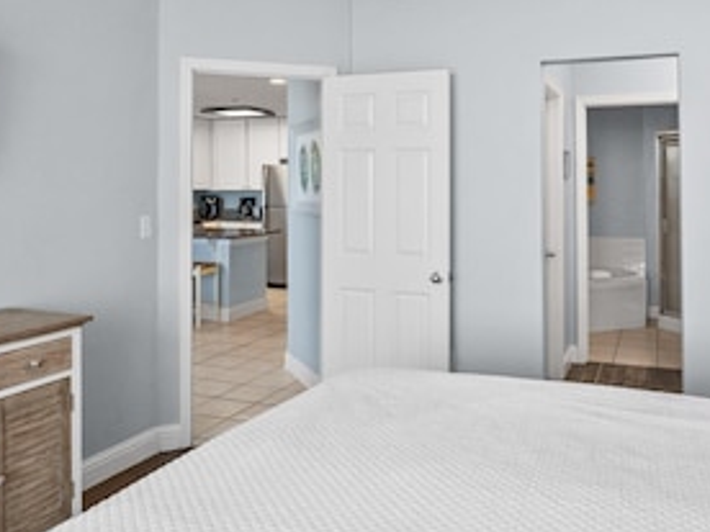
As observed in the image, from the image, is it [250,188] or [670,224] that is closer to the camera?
[670,224]

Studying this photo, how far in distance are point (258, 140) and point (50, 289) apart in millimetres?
6268

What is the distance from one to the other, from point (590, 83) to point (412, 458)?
4.14 m

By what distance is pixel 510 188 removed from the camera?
12.0 ft

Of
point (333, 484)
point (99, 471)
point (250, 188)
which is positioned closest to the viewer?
point (333, 484)

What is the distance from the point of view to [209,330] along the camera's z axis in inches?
274

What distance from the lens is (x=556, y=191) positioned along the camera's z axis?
4.40 metres

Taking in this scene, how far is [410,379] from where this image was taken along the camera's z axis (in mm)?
2367

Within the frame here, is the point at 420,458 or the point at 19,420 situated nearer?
the point at 420,458

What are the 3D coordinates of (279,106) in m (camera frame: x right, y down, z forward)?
(-0.95, -2.07, 8.79)

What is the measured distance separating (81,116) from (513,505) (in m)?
2.67

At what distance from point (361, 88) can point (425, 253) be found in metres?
0.98

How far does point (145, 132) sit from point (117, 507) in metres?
2.51

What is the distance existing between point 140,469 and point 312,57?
2.37m

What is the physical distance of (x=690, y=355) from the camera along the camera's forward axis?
3.39 m

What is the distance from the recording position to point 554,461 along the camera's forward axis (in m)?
1.67

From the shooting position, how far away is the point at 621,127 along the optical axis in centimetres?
692

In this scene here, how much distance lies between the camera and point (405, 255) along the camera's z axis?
12.4 feet

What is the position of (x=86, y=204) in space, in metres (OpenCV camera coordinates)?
(-1.26, -0.30, 3.31)

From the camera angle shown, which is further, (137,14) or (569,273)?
(569,273)

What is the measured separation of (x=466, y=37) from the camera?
3710 mm

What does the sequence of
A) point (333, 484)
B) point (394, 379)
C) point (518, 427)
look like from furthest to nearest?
point (394, 379) > point (518, 427) > point (333, 484)

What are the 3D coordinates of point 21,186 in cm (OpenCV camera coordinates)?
(-142, -35, 300)
